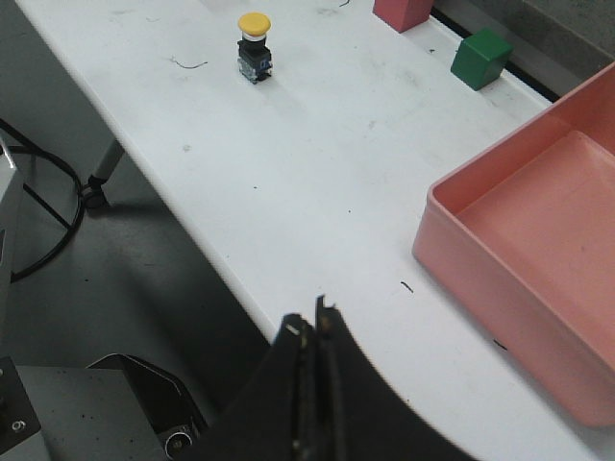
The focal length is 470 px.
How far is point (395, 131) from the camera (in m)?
0.575
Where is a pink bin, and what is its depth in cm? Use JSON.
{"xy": [515, 235], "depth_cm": 49.6}
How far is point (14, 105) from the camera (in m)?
1.501
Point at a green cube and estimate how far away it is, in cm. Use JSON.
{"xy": [483, 53], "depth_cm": 58.5}
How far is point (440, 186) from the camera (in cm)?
41.3
